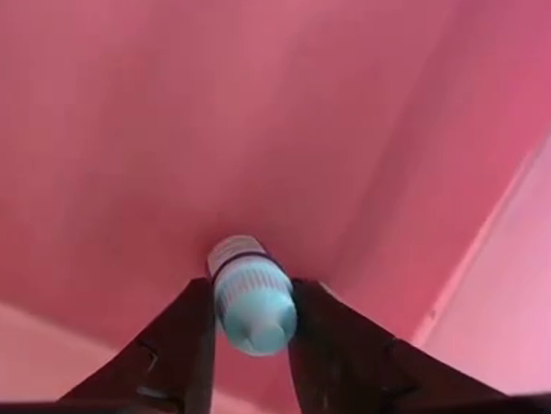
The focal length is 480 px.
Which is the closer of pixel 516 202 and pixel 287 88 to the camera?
pixel 287 88

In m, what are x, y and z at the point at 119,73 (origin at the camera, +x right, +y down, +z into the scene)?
(-0.039, -0.033, 0.115)

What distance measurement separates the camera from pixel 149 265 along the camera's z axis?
127mm

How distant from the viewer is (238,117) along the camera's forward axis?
0.125 metres

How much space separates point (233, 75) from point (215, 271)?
1.99 inches

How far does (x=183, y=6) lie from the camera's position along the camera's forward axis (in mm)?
116

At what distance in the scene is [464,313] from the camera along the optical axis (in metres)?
0.159

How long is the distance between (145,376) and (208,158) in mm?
74

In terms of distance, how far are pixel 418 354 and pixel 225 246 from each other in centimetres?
6.6

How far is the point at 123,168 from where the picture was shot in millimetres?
120

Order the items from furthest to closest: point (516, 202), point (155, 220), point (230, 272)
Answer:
point (516, 202), point (155, 220), point (230, 272)

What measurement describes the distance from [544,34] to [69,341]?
0.158m

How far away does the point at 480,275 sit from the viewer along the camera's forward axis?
0.157 m

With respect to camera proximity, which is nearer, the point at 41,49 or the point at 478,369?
the point at 41,49

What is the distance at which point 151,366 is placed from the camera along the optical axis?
0.209 feet

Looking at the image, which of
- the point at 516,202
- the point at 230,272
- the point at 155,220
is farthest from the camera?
the point at 516,202

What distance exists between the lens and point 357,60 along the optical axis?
0.131 m

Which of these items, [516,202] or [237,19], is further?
[516,202]

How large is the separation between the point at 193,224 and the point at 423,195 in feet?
0.222

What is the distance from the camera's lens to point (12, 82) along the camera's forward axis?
0.356 feet

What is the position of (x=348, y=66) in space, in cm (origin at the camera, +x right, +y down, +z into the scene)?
(1.9, -3.7, 13.1)

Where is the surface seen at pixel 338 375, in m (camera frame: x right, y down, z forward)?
(0.010, 0.026, 0.074)

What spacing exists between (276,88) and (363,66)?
0.024 metres
